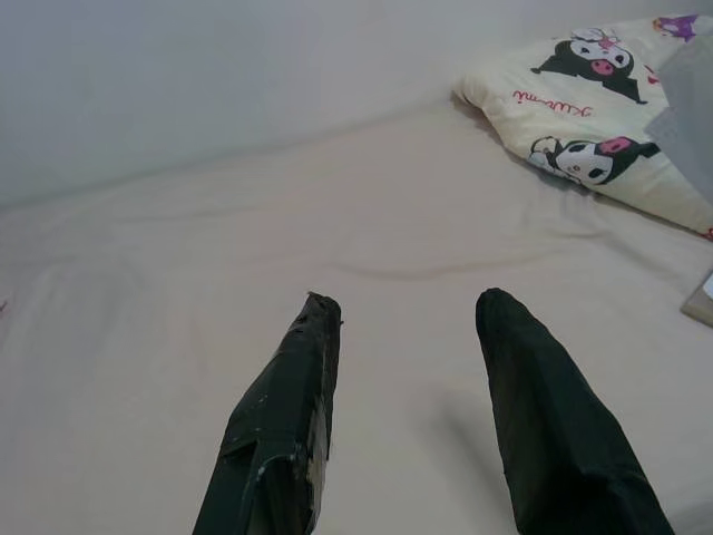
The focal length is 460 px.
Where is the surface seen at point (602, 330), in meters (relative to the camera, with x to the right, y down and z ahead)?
(0.285, 0.078, 0.538)

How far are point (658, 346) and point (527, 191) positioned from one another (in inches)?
12.85

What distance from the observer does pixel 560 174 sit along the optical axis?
0.730m

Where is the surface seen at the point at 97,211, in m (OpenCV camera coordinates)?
(-0.507, -0.102, 0.868)

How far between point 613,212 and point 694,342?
9.45 inches

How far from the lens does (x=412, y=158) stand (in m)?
0.868

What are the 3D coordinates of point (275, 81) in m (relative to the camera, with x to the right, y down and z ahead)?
(-0.170, -0.360, 0.896)

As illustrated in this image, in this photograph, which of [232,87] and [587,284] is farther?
[232,87]

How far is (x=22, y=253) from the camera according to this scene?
806mm

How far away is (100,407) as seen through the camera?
544 millimetres

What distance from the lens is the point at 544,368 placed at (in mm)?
73

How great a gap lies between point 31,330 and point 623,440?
0.784 meters

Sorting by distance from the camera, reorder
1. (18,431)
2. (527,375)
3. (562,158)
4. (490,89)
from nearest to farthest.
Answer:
(527,375) → (18,431) → (562,158) → (490,89)

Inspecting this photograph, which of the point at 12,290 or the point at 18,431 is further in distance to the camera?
the point at 12,290

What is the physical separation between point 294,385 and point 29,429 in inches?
24.62

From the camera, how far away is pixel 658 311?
54.7 cm

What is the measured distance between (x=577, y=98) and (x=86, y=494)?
961 millimetres

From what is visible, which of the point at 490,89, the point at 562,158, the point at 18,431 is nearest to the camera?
the point at 18,431

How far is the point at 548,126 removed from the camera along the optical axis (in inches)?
30.78

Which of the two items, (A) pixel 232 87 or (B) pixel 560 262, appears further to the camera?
(A) pixel 232 87

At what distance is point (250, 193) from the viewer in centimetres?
85.0

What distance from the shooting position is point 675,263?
23.50 inches

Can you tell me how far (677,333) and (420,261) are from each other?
1.063 feet
